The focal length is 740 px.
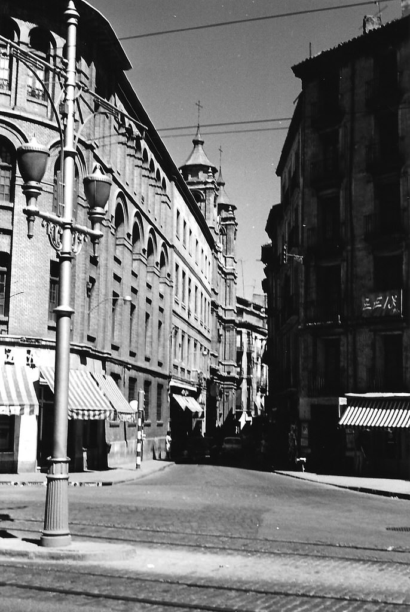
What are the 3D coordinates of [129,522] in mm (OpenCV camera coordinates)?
(-1541, 4451, 15109)

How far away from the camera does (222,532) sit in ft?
46.1

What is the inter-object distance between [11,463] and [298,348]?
16967mm

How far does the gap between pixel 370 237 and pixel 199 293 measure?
30.6 m

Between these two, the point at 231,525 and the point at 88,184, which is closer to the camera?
the point at 88,184

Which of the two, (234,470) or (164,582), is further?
(234,470)

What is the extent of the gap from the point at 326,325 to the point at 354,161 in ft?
25.8

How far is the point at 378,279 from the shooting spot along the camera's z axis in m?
33.2

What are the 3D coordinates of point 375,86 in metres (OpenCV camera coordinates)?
(7.93, -10.18, 34.19)

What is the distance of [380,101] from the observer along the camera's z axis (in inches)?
1331

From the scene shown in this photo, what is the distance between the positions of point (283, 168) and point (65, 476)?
132 feet

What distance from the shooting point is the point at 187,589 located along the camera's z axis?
28.8 feet

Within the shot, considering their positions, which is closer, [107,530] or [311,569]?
[311,569]

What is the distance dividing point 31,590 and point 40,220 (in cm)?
2133

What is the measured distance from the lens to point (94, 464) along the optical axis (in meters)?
31.6

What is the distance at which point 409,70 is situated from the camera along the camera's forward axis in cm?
3328

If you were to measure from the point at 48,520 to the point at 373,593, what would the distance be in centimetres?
485

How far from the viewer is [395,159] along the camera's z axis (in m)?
33.1

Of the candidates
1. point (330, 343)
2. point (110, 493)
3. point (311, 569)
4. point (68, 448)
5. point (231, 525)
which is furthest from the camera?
point (330, 343)

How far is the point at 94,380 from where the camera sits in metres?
30.2

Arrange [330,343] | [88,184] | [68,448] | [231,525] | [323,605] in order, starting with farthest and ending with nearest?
[330,343], [68,448], [231,525], [88,184], [323,605]

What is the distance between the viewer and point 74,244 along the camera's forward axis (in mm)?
12539

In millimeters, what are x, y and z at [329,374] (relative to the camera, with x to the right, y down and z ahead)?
(5886, 3248, 34906)
